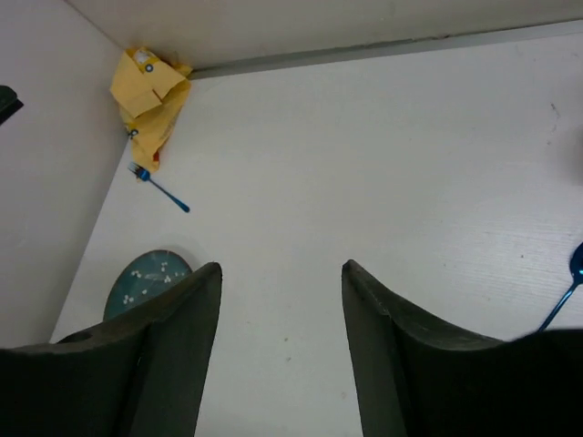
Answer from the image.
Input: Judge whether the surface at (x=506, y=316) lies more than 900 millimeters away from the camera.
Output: no
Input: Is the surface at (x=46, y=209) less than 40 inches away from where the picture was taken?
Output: yes
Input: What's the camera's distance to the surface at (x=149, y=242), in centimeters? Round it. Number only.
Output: 70
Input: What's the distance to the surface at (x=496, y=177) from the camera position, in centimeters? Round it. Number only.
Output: 47
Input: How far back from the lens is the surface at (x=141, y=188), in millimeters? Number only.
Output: 766
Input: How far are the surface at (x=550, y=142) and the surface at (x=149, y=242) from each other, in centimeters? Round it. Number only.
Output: 67
